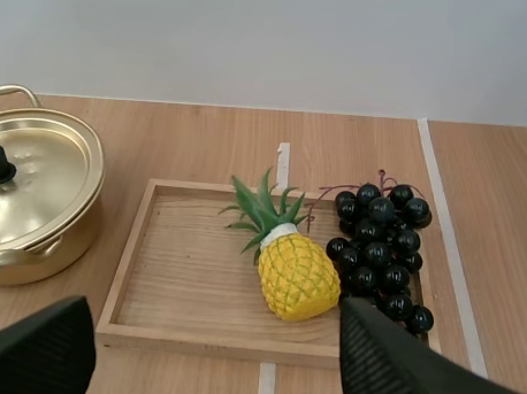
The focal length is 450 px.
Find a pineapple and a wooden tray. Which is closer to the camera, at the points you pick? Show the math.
Pineapple: pixel (300, 284), depth ≈ 32.3 cm
Wooden tray: pixel (185, 292), depth ≈ 37.7 cm
Compare the depths: 32.3 < 37.7
Closer to the camera: pineapple
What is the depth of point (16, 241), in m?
0.329
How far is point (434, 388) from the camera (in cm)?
6.9
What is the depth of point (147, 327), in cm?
34.0
